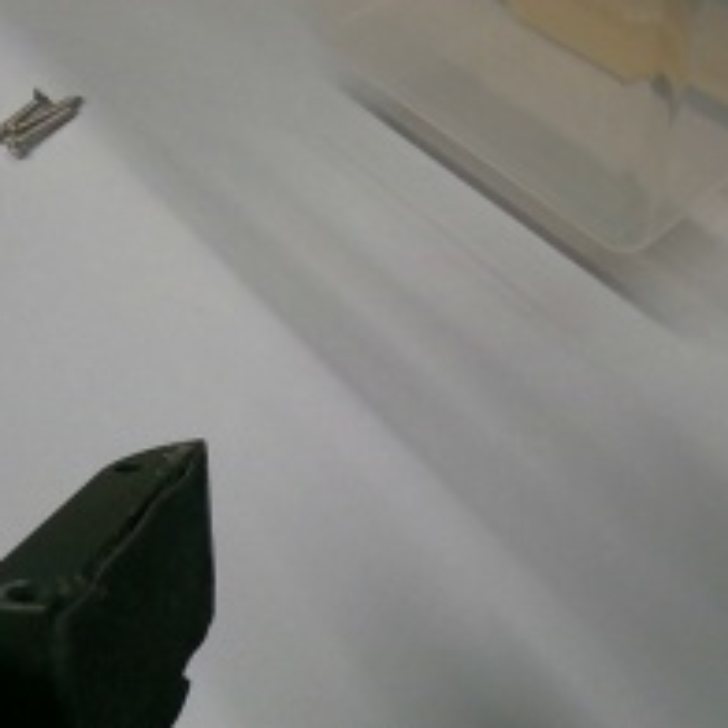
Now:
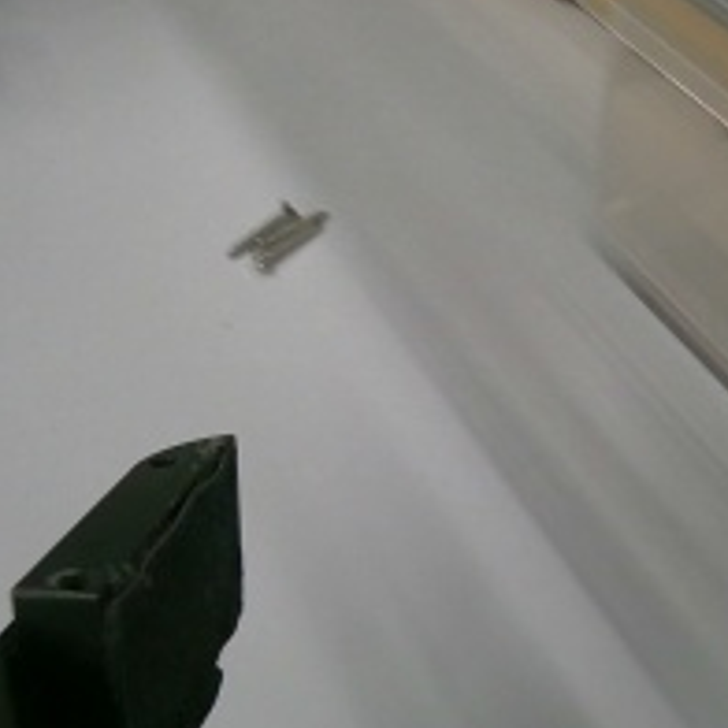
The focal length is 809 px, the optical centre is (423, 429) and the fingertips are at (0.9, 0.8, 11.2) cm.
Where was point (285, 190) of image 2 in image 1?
[38, 82]
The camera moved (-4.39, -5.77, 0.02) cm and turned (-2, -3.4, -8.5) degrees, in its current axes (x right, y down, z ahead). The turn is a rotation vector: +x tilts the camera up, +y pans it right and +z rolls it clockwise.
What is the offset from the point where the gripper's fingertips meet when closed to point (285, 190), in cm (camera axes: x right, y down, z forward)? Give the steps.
In image 1: (38, 82)
Lens distortion: small
With the camera's turn undone = (38, 82) rotated by (2, 3.4, 8.5) degrees = (146, 7)
Disparity in y = 7 - 190 = -183 px
Pixels from centre = 7 - 429 = -422 px
Depth = (focal length × move down - pixels from centre × move ahead) / disparity = (809 × (-5.77) - (-422) × 0.02) / (-183) = (-4667.93 - (-8.44)) / (-183) = -4659.49 / (-183) = 25.5 cm
Right of the camera = (x - centre x) × depth / focal length = (285 - 423) × 25.5 / 809 = -4.3 cm
Down from the camera = (y - centre y) × depth / focal length = (190 - 429) × 25.5 / 809 = -7.5 cm
From the fingertips = (right, down, depth) - fingertips = (-4.3, -7.5, 25.5) - (0.9, 0.8, 11.2) = (-5.2, -8.3, 14.3) cm
Between the fingers? no
